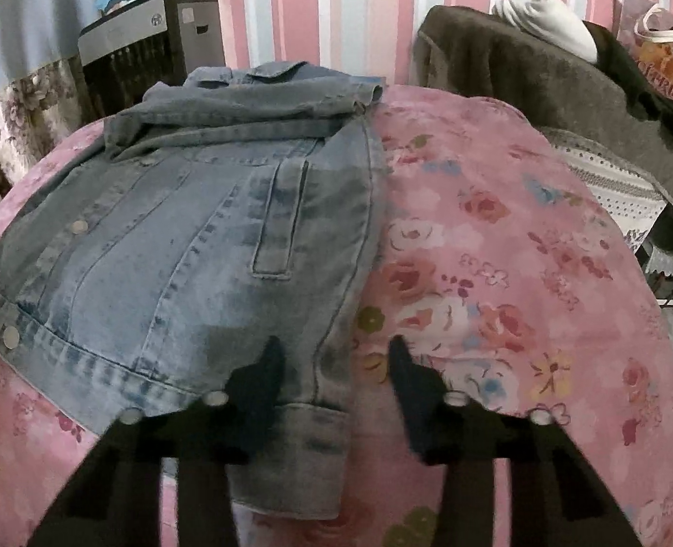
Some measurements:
[INFO] more distant: point [81, 275] or point [126, 405]: Point [81, 275]
[INFO] camera range to point [410, 93]: 405 millimetres
[INFO] more distant of point [122, 336] / point [266, 228]: Point [266, 228]
[INFO] point [344, 20] depth estimate: 668 millimetres
[INFO] depth reading for point [361, 203]: 175 millimetres
[INFO] Euclidean point [126, 405]–point [344, 20]: 1014 millimetres
